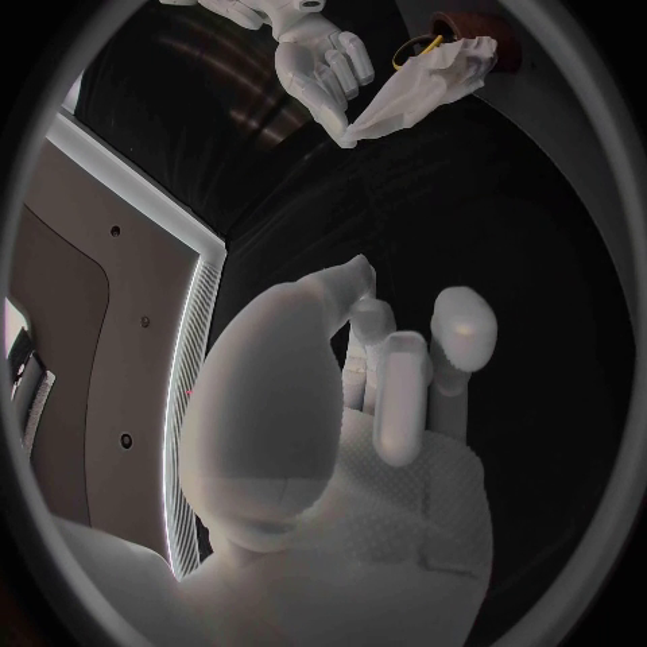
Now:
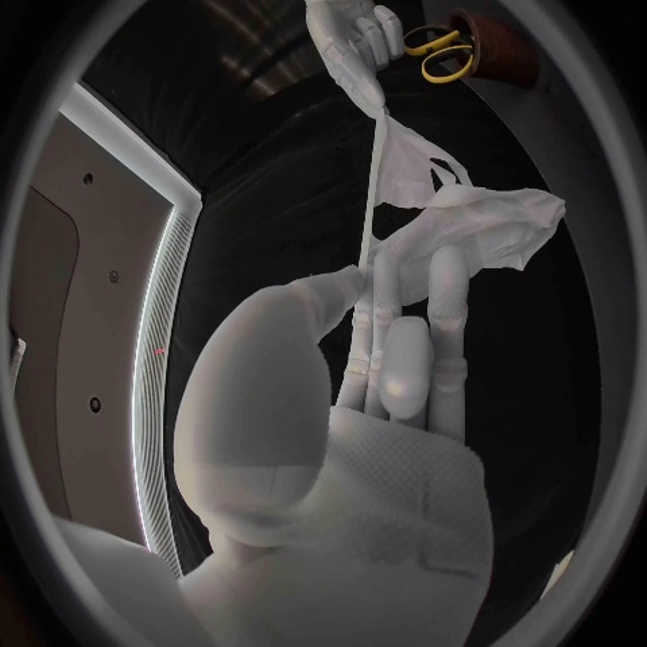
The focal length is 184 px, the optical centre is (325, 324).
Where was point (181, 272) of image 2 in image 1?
[210, 318]
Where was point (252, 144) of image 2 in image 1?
[269, 190]
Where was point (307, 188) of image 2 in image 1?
[325, 223]
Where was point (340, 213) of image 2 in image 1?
[359, 243]
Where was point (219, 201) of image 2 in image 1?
[242, 247]
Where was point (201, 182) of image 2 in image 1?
[224, 231]
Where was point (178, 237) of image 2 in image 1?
[206, 284]
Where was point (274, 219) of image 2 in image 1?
[296, 258]
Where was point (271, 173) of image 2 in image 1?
[289, 214]
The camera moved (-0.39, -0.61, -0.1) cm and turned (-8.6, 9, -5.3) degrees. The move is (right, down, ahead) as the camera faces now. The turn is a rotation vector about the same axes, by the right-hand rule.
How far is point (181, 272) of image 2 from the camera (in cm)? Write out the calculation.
In image 1: (210, 318)
Lens distortion: too large to triangulate
Depth by eye ≈ 110.5 cm
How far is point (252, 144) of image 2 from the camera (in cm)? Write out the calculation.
In image 1: (269, 190)
Lens distortion: too large to triangulate
Depth by eye ≈ 90.6 cm
